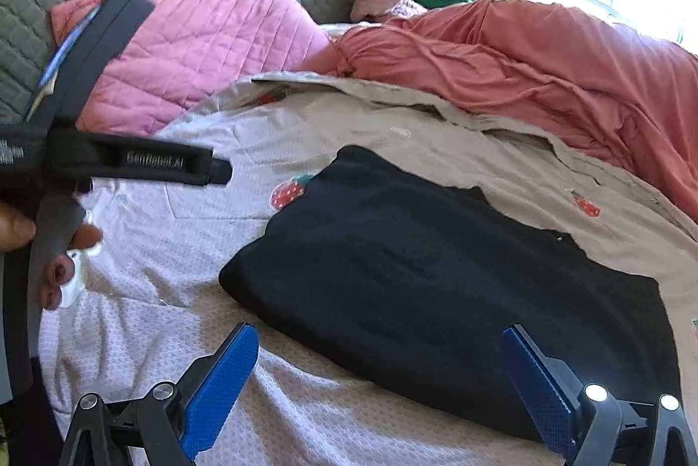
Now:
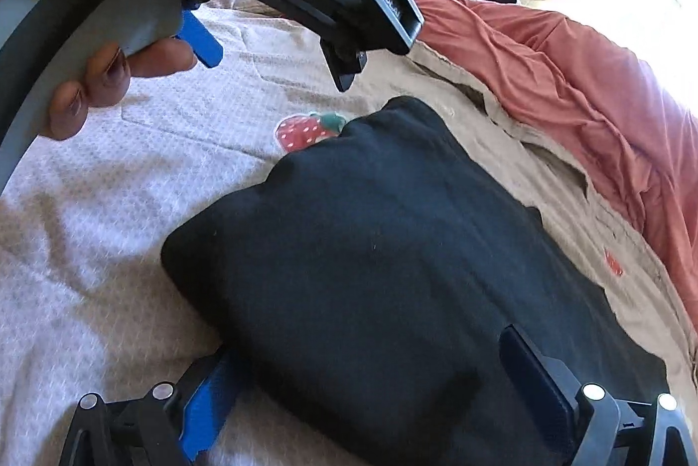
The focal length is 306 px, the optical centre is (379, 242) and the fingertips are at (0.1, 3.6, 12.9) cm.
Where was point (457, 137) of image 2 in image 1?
[393, 158]
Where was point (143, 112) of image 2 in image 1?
[187, 211]
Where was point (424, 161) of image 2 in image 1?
[360, 189]
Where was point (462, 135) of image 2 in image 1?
[412, 152]
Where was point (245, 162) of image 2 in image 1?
[255, 224]
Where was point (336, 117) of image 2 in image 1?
[308, 176]
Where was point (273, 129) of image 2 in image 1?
[269, 198]
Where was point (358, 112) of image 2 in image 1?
[323, 166]
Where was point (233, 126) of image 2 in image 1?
[244, 204]
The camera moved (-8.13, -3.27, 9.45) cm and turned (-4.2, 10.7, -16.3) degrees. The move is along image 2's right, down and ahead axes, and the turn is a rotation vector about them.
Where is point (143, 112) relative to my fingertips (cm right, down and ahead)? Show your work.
In image 1: (187, 211)
Lens distortion: too large to triangulate
Estimated depth: about 13.8 cm
Right of the camera: about -15.1 cm
Down from the camera: about -8.3 cm
Offset = (right, down, depth) - fingertips = (-15.1, -8.3, 13.8) - (0.1, 3.6, 12.9) = (-15.2, -11.9, 0.9) cm
Is that point where the fingertips would close? no
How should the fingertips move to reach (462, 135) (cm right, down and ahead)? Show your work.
In image 1: (412, 152)
Lens distortion: small
With the camera's turn undone = (412, 152) rotated by (4.2, -10.7, 16.3) degrees = (383, 133)
Shift in x = 383 - 462 = -79 px
Pixels from centre = 383 - 379 = 4 px
Depth = (focal length * move right - pixels from centre * move ahead) / shift = (306 * (-8.13) - 4 * 9.45) / (-79) = (-2487.78 - 37.8) / (-79) = -2525.58 / (-79) = 32.0 cm
Right of the camera: about 9.3 cm
Down from the camera: about -12.0 cm
Offset = (right, down, depth) - fingertips = (9.3, -12.0, 32.0) - (0.1, 3.6, 12.9) = (9.2, -15.6, 19.1) cm
Is that point where the fingertips would close? no
